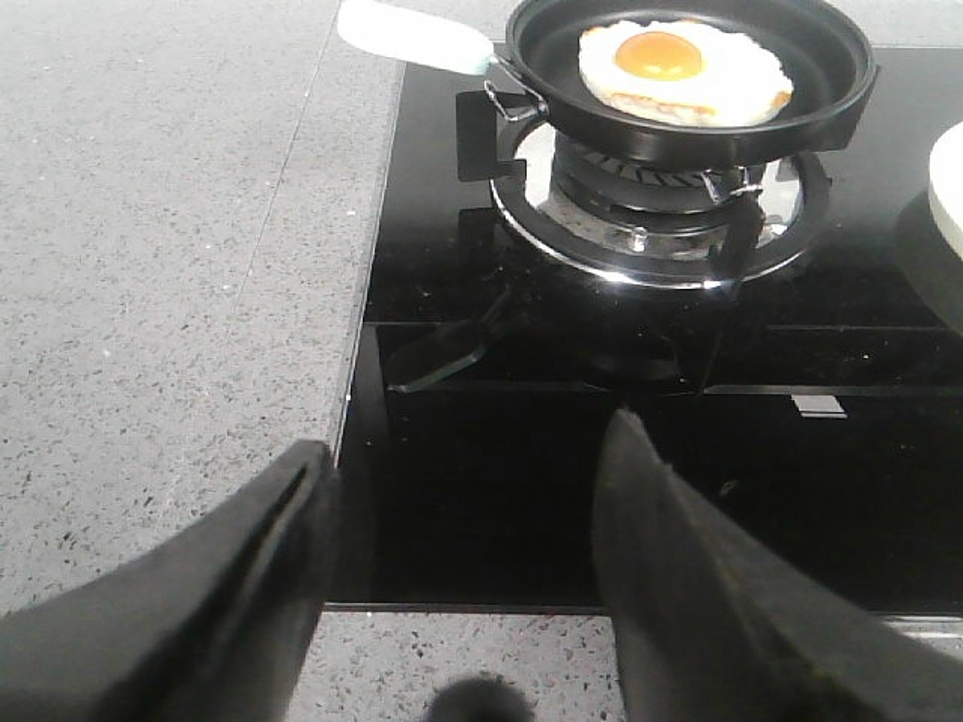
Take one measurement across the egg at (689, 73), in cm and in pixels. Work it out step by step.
Physical size ≈ 9.3 cm
Edge pixels: (581, 73), (783, 73)
Size in the image = 783 - 581 = 202 px
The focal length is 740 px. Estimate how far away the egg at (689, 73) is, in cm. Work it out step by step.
Depth = focal length × physical size / size in the image = 740 × 9.3 / 202 = 34.1 cm
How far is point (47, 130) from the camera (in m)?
0.452
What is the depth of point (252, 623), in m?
0.082
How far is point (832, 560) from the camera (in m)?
0.255
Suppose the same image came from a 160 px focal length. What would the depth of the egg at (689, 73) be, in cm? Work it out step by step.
Depth = focal length × physical size / size in the image = 160 × 9.3 / 202 = 7.4 cm
